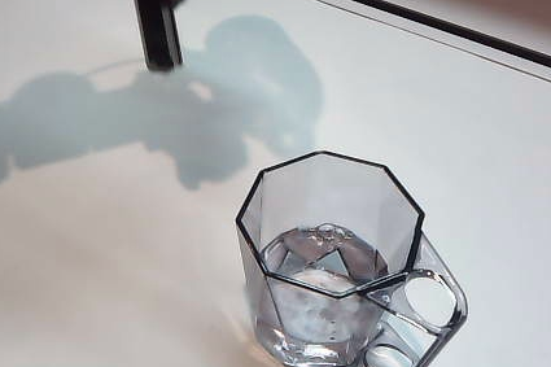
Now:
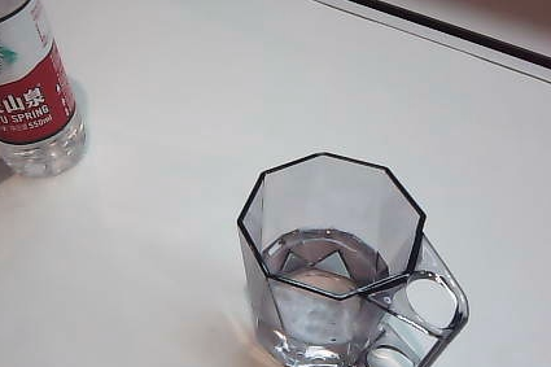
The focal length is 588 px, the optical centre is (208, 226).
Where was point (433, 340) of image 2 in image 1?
[432, 338]
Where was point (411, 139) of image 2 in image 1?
[412, 138]
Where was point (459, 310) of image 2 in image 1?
[458, 309]
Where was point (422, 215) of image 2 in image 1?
[420, 214]
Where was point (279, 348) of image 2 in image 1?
[278, 346]
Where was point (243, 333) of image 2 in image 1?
[242, 332]
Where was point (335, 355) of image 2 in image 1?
[334, 354]
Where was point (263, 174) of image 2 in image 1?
[262, 172]
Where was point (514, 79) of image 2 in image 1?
[515, 78]
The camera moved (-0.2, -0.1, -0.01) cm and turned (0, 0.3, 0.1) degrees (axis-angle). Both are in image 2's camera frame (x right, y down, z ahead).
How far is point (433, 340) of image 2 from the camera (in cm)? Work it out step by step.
Match in image 1: (432, 338)
Lens distortion: small
Without the rotation = (432, 338) rotated by (0, -0.3, -0.1) degrees = (429, 337)
Disparity in x = 429 - 433 = -4 px, too small to triangulate
Depth: about 25.5 cm
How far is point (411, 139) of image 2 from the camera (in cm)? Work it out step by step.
Match in image 1: (412, 138)
Lens distortion: small
Without the rotation = (412, 138) rotated by (0, -0.3, -0.1) degrees = (408, 138)
Disparity in x = 408 - 411 = -3 px, too small to triangulate
Depth: about 42.8 cm
